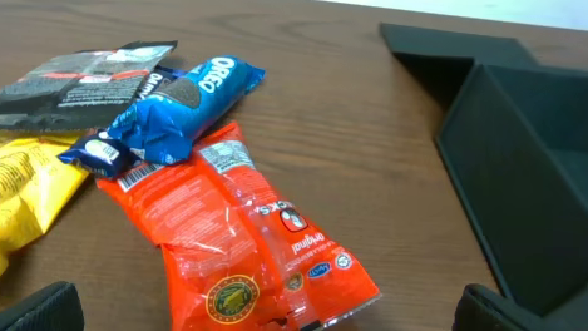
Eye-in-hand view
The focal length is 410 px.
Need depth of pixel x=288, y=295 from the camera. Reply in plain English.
Roughly 222 millimeters.
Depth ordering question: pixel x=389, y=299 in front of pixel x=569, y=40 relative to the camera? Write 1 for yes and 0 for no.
1
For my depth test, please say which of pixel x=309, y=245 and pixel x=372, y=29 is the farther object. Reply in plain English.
Pixel x=372, y=29 lies farther out.
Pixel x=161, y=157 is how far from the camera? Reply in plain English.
Pixel x=161, y=157 sits about 252 millimeters away.
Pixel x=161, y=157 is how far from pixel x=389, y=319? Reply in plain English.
About 172 millimeters apart.
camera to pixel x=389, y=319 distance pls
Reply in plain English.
251 millimeters from the camera.
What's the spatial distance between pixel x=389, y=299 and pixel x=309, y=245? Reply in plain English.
Around 68 millimeters, point to point.
